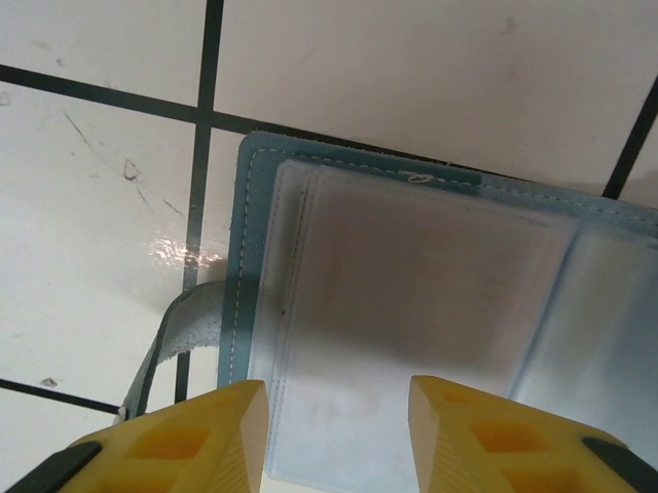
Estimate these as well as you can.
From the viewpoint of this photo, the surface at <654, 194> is 9.5cm away.
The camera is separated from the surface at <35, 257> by 11.7cm.
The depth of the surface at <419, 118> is 9.4cm.
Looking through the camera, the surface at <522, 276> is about 9.7cm away.
